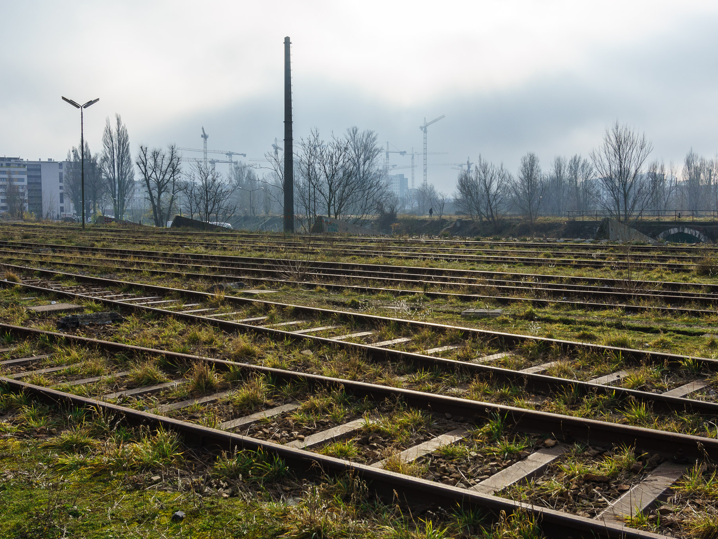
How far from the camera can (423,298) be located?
12.5m

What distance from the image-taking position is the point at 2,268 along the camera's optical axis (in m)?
17.4

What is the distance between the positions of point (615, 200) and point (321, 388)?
3799cm

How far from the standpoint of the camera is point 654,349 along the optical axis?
777 cm

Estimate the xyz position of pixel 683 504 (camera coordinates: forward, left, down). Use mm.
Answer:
(3670, -2015, 1455)

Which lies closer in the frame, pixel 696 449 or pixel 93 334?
pixel 696 449

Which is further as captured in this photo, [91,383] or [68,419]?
[91,383]

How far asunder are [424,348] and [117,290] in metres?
8.58

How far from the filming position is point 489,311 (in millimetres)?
10481

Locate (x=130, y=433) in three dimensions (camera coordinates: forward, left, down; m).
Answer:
(4.95, 1.90, 1.37)

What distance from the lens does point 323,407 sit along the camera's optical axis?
5.58m

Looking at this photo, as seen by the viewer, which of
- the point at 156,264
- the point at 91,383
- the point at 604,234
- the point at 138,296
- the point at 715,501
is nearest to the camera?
the point at 715,501

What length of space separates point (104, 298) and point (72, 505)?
917 cm

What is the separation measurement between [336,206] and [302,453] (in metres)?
41.6

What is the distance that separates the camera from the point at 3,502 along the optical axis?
373 centimetres

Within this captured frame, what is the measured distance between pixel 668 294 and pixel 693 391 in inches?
273

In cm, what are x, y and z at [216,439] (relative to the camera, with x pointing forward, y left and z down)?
(467, 112, 134)

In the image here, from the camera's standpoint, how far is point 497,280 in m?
14.4

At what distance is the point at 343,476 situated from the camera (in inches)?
159

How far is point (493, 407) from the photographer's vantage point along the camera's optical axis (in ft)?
16.9

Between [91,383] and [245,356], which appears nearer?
[91,383]

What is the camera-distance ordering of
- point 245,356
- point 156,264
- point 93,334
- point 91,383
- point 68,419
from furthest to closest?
point 156,264
point 93,334
point 245,356
point 91,383
point 68,419

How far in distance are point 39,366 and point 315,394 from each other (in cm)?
366
